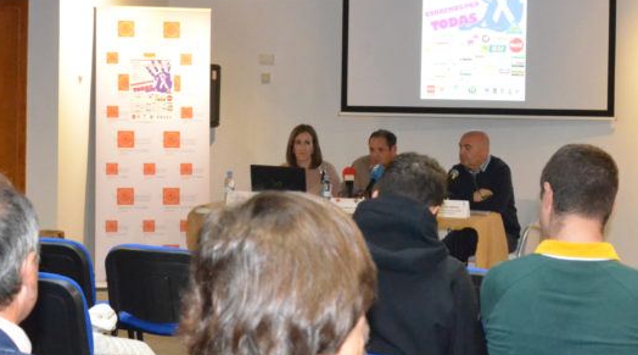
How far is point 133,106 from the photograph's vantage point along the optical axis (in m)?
7.76

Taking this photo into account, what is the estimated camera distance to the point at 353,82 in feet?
26.8

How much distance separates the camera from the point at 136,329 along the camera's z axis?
4460 mm

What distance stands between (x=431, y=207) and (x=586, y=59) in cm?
472

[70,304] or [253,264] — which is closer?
[253,264]

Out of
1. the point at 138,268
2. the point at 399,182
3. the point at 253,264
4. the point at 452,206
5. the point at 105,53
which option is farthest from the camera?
the point at 105,53

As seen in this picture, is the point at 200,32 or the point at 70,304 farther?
the point at 200,32

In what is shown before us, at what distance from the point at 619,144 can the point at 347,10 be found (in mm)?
2513

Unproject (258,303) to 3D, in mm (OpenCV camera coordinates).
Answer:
(-79, 165, 1262)

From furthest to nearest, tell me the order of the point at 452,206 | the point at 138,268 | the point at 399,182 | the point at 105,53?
the point at 105,53 > the point at 452,206 > the point at 138,268 > the point at 399,182

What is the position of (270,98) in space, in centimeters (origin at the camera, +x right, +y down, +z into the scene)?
(-44, -73, 877)

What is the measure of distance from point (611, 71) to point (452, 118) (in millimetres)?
1394

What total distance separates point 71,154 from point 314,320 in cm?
681

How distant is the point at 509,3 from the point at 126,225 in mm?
3597

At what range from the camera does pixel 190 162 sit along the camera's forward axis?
792 cm

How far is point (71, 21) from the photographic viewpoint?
25.0 feet

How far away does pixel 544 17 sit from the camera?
24.9 feet

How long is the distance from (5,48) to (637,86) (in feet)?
16.9

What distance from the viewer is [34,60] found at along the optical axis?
7.63m

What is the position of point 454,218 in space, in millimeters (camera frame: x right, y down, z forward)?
(873, 266, 6146)

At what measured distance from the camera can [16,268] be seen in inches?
61.8

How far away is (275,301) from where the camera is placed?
4.13ft

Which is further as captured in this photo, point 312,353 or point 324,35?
point 324,35
